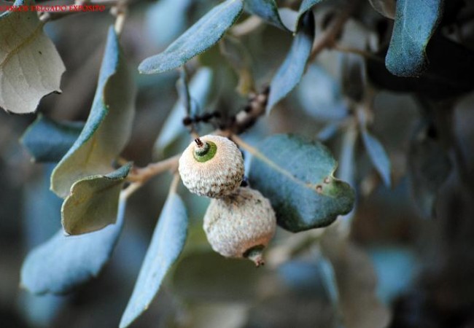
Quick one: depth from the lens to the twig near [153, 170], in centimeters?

19 cm

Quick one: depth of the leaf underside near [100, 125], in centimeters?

18 cm

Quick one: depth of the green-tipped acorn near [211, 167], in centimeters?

16 cm

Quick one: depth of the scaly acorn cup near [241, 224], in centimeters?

16 cm

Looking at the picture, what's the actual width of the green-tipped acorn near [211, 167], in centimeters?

1 cm

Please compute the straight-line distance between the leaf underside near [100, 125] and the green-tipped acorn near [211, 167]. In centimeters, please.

4 cm

